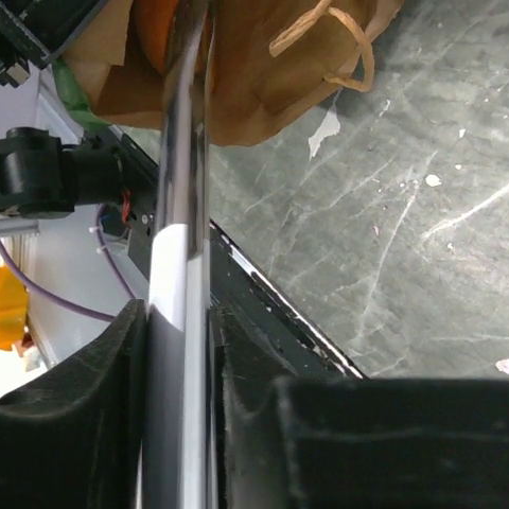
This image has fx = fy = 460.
the paper bag at x=291, y=73 depth (centimetres) = 29.3
